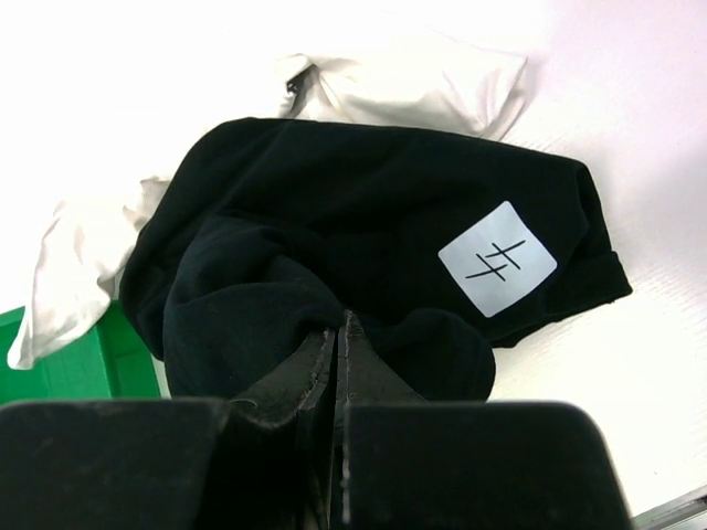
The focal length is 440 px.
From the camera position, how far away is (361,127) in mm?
264

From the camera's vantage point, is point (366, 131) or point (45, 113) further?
point (45, 113)

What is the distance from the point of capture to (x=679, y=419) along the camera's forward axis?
27.1 cm

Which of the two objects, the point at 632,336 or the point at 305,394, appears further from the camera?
the point at 632,336

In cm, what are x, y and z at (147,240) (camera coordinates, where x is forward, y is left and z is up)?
(30.6, 14.7, 2.0)

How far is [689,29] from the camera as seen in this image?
267 millimetres

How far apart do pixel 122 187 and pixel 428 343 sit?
0.266m

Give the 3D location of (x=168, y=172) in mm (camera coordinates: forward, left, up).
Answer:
(311, 134, 68)

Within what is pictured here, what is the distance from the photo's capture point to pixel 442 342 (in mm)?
174

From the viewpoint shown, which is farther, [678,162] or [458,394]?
[678,162]

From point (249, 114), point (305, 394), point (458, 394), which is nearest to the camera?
point (305, 394)

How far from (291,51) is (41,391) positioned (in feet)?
1.361

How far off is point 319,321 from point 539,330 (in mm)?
212

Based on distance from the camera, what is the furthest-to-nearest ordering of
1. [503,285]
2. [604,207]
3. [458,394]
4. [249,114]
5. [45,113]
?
[45,113] → [249,114] → [604,207] → [503,285] → [458,394]

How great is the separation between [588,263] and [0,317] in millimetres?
457

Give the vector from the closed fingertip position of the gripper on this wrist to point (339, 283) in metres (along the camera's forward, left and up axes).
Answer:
(0.109, 0.004, 0.010)

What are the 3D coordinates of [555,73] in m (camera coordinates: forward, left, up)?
(0.290, -0.134, 0.131)

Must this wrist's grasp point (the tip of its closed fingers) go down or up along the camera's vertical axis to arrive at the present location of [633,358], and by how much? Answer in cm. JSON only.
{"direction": "down", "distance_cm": 3.9}

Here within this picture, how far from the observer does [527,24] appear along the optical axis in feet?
0.966

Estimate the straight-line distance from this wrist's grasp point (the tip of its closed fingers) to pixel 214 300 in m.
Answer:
0.053

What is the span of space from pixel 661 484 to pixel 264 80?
0.406 meters

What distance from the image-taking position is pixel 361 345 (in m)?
0.112

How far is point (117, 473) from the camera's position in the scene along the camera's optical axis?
0.031m

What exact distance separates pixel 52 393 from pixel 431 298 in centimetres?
41.0

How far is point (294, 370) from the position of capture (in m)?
0.095

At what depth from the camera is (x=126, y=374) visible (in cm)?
36.4

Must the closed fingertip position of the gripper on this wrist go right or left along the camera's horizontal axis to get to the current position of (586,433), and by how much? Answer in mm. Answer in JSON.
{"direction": "right", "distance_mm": 23}
